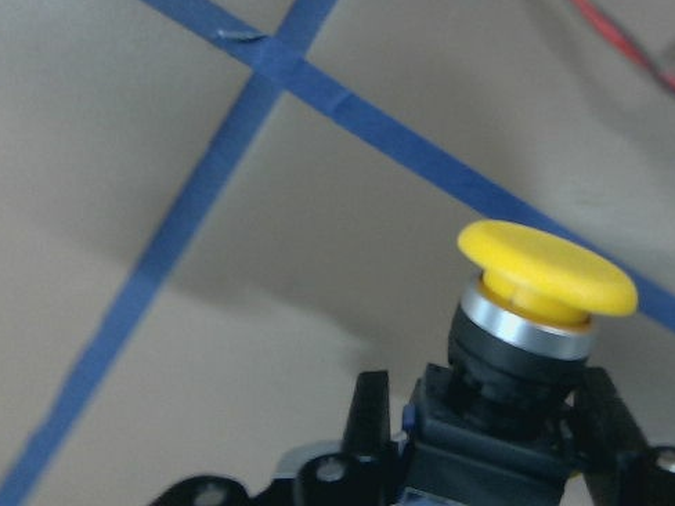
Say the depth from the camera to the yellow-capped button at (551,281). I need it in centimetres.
Roughly 13.0 centimetres.

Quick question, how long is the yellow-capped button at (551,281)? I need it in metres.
Roughly 0.039 metres.

